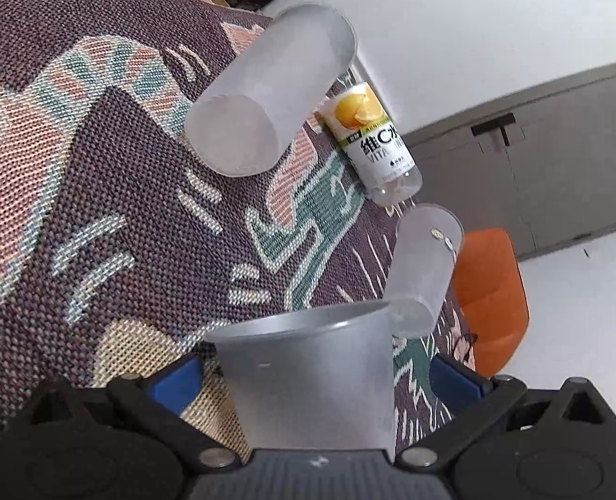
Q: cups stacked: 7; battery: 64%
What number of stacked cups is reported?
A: The reported number is 7 cups stacked.
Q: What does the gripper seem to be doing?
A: Picking up or placing a cup
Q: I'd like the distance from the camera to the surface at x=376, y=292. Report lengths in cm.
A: 32.2
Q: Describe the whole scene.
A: A black gripper with blue pads reaches toward a greyish translucent cup on a dark woven cloth with a colourful pattern. Two similar cups and a vitamin drink bottle lie farther along the cloth. Behind them are an orange seat-like object, grey doors and a pale floor or wall.
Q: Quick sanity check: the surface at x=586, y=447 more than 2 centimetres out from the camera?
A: yes
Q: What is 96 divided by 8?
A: 12
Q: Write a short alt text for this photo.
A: A robot gripper is positioned around a frosted cup on a patterned woven cloth, with two more cups and a drink bottle nearby.
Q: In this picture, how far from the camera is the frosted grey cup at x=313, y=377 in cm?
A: 11.0
